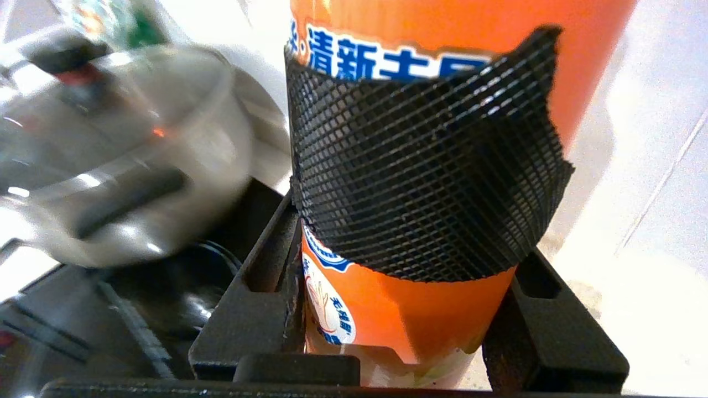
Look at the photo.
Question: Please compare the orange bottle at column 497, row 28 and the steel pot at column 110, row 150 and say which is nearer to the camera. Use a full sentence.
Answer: Between the steel pot at column 110, row 150 and the orange bottle at column 497, row 28, the nearer to the camera turns out to be the orange bottle.

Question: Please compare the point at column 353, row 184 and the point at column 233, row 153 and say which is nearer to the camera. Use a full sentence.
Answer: Between the point at column 233, row 153 and the point at column 353, row 184, the nearer to the camera turns out to be the point at column 353, row 184.

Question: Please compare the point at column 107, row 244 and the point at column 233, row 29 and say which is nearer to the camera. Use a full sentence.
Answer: Between the point at column 233, row 29 and the point at column 107, row 244, the nearer to the camera turns out to be the point at column 107, row 244.

